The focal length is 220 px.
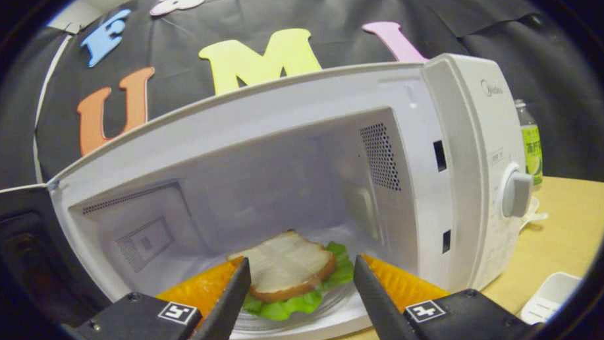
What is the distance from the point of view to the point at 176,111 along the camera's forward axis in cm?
10.1

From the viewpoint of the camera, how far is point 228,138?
108mm

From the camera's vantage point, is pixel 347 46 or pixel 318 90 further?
pixel 347 46

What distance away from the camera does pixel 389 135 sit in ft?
0.43

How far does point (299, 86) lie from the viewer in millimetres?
109

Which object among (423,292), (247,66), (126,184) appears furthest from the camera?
(247,66)

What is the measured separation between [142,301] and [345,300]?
0.556ft

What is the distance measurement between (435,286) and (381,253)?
0.12 m

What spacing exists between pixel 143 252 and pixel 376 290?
0.28 meters

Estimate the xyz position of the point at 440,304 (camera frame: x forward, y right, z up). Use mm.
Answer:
(59, 63, -67)

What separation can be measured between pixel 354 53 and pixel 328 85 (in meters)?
0.57

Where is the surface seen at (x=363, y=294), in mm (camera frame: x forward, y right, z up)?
(109, 40, -90)

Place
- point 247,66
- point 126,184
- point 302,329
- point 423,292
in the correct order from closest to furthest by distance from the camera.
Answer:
point 423,292, point 126,184, point 302,329, point 247,66

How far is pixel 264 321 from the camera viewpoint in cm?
14.6

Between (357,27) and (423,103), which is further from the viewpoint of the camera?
(357,27)

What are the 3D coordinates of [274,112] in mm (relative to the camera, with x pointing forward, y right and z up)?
(110, -14, 35)

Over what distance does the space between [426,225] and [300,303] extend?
4.71 inches

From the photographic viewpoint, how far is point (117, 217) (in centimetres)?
17.1

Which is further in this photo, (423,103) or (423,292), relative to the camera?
(423,103)

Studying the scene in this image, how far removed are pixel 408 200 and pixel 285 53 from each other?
0.56 metres

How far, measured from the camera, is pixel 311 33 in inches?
20.69

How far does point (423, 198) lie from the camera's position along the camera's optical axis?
12.7cm

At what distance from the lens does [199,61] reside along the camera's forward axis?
47.4 cm
